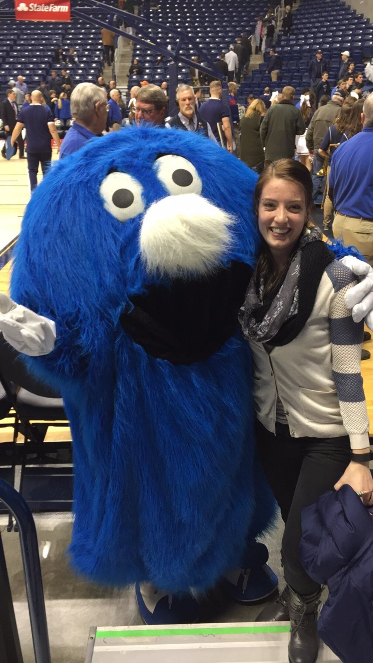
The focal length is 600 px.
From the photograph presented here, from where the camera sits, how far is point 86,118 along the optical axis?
3277mm

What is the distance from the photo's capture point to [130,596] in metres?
2.12

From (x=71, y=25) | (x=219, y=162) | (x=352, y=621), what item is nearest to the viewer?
(x=352, y=621)

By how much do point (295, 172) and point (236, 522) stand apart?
98cm

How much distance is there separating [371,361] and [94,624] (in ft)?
7.79

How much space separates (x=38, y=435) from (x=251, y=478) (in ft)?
3.72

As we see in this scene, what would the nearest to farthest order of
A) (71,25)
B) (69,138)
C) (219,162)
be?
(219,162) < (69,138) < (71,25)

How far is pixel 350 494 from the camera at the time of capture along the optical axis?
4.69 ft

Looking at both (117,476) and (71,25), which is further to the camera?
(71,25)

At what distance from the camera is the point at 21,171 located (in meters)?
11.2

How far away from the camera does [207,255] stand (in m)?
1.39

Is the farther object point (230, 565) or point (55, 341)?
point (230, 565)

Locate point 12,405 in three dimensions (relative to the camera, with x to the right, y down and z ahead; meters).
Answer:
(-0.67, 0.29, 2.33)

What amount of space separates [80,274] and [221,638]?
110 cm

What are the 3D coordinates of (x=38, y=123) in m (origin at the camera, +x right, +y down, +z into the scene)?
(-1.81, -2.54, 7.36)

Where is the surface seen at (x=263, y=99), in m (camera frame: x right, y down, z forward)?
(1.61, -4.86, 12.66)

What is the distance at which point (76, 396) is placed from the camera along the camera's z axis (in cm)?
157

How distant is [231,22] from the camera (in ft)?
65.7

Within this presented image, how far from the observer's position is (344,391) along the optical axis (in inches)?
59.1

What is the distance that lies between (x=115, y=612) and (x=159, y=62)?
1283 cm

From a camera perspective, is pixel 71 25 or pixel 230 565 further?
pixel 71 25

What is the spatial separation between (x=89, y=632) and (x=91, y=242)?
3.63 ft

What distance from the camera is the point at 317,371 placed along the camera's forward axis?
153 cm
